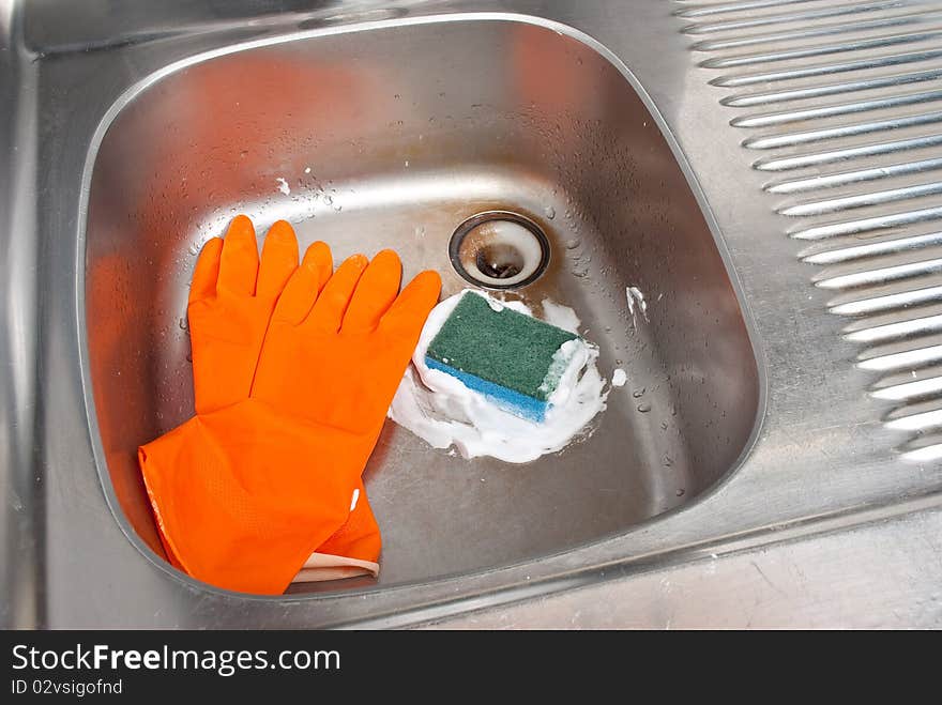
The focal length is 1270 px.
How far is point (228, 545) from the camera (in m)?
0.728
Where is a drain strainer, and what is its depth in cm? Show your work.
Position in the image: (499, 250)
Edge pixels: (449, 246), (548, 254)
Size in pixels = √((548 − 449)² + (254 − 246)²) = 99 px
Physical size ≈ 7.1 cm
Distance from the camera = focal length × physical size / size in pixels = 1270 × 7.1 / 99 = 91.1 cm
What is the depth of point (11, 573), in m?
0.639
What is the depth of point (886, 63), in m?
0.797
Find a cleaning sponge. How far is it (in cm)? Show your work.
Position in the image: (503, 354)
Edge pixels: (440, 328), (560, 378)
Size in pixels = √((560 − 440)² + (378 − 328)²) = 130 px
Physical size ≈ 8.5 cm
Distance from the camera = focal length × physical size / size in pixels = 1270 × 8.5 / 130 = 83.0 cm
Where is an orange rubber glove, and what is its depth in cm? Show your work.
Position in the image: (239, 347)
Edge pixels: (232, 221), (332, 578)
Size in pixels = √((332 − 232)² + (578 − 221)²) = 371 px
Physical size ≈ 23.9 cm
Distance from the camera = focal length × physical size / size in pixels = 1270 × 23.9 / 371 = 81.8 cm
